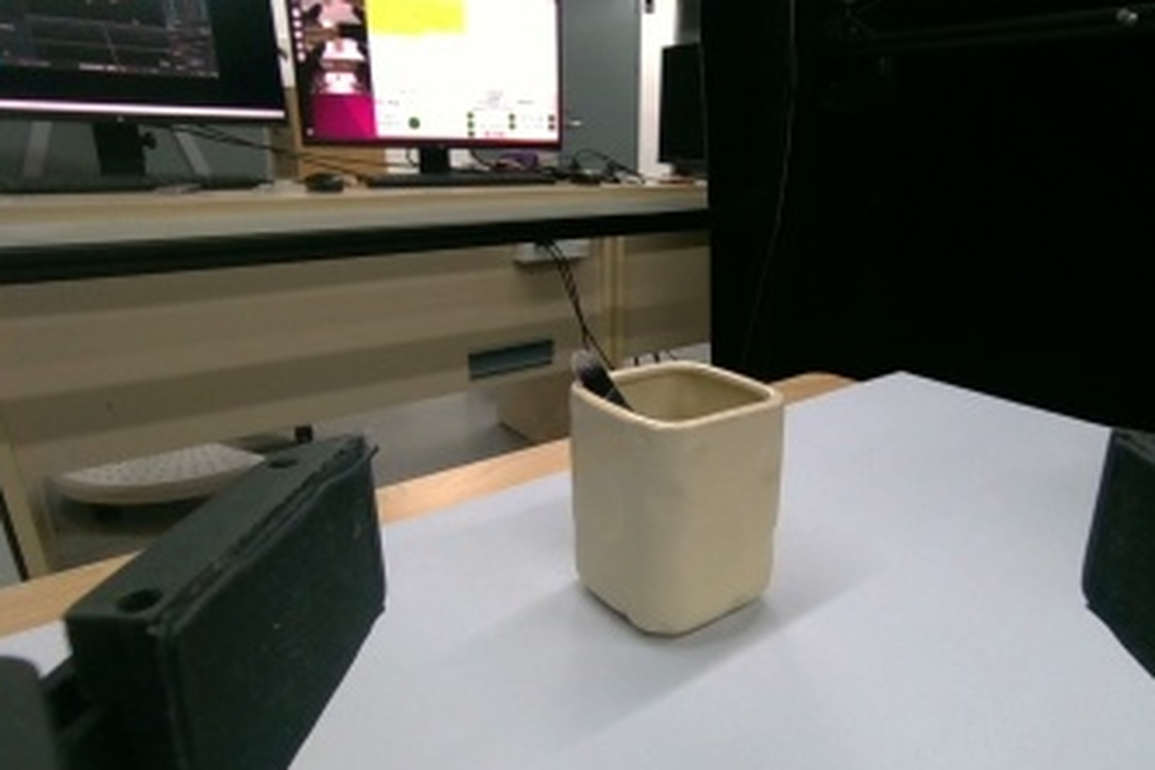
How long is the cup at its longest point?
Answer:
136 millimetres
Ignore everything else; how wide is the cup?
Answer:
95 millimetres
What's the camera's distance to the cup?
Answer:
314 millimetres
